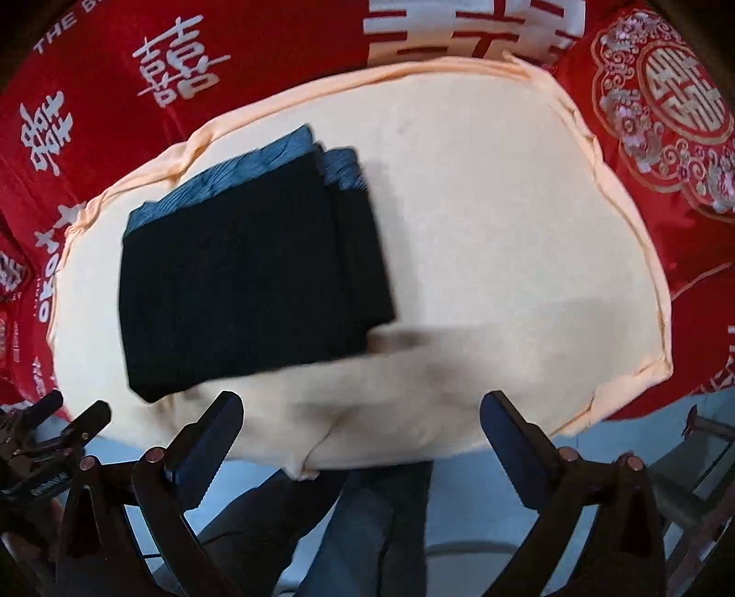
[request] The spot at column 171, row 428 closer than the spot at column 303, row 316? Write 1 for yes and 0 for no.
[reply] 0
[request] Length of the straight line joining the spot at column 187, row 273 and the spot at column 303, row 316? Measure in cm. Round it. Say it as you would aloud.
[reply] Twelve centimetres.
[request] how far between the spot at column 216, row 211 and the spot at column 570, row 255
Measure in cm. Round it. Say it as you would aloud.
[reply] Thirty-five centimetres.
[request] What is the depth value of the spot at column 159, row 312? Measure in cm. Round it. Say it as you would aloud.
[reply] Twenty-three centimetres.
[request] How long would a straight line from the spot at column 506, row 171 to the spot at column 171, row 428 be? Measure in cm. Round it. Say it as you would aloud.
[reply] Fifty-four centimetres.
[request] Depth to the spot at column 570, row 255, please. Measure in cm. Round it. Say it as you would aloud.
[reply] Twenty-three centimetres.
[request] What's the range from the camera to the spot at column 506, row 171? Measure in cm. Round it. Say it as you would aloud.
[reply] Twenty-five centimetres.
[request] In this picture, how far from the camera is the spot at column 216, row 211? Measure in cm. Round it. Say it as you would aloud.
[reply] Twenty-one centimetres.
